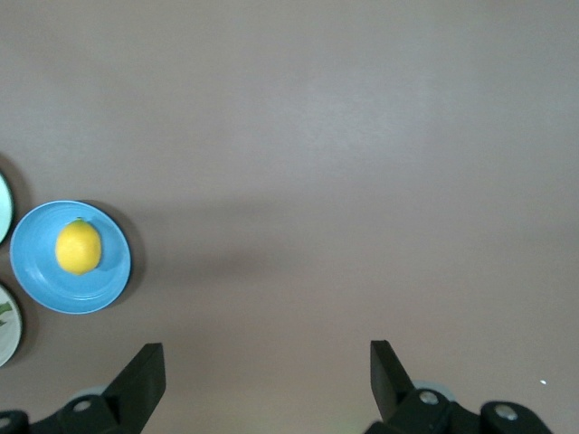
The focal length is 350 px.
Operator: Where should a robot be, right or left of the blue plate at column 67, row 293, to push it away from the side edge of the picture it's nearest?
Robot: Left.
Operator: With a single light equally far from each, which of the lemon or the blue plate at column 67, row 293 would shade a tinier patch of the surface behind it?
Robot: The lemon.
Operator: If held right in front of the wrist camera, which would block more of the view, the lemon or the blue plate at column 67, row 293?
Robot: The blue plate.
